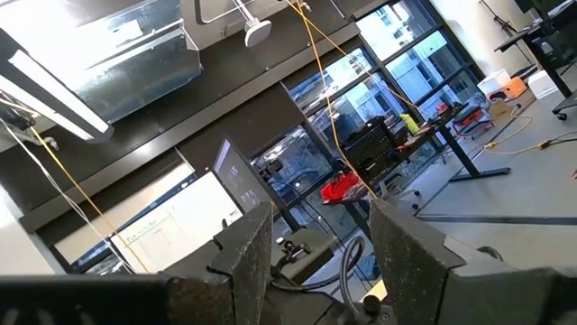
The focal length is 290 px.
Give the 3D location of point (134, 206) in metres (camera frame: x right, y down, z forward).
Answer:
(-1.733, 0.478, 3.145)

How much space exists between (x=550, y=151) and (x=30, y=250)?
4951 millimetres

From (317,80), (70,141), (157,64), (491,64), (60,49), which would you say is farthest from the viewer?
(491,64)

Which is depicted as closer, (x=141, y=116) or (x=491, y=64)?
(x=141, y=116)

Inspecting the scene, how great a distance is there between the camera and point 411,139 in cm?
268.1

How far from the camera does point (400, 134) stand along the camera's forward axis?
2672mm

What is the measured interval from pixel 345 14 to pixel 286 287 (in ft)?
14.987

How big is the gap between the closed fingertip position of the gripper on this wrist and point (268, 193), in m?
0.929

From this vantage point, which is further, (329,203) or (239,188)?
(329,203)

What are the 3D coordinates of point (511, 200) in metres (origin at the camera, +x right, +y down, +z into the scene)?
(1.771, 0.315, 2.351)

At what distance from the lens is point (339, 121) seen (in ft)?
13.269

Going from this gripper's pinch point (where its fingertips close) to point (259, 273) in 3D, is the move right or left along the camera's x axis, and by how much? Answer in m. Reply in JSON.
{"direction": "left", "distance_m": 0.020}

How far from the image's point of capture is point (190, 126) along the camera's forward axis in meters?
3.396

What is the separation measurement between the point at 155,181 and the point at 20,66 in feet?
6.669

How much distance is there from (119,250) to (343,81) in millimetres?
3408

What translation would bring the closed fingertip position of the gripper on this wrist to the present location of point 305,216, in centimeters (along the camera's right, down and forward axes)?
(12.3, 64.0, 345.8)

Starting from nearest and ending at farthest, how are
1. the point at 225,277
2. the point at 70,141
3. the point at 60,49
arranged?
the point at 225,277 < the point at 60,49 < the point at 70,141

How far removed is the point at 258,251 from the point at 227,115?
11.827 ft

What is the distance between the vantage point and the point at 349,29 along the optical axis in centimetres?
421.5

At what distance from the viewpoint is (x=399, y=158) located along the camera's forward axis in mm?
2430

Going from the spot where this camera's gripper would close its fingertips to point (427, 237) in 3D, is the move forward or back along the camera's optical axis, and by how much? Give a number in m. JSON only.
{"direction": "back", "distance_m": 0.036}

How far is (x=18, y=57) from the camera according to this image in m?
1.301

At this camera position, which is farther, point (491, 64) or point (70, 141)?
point (491, 64)

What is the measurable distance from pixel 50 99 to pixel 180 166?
1737mm

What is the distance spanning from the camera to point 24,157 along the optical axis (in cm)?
296.4

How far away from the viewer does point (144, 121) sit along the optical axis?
129.75 inches

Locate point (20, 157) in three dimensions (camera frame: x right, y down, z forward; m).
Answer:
(-2.813, -0.047, 2.956)
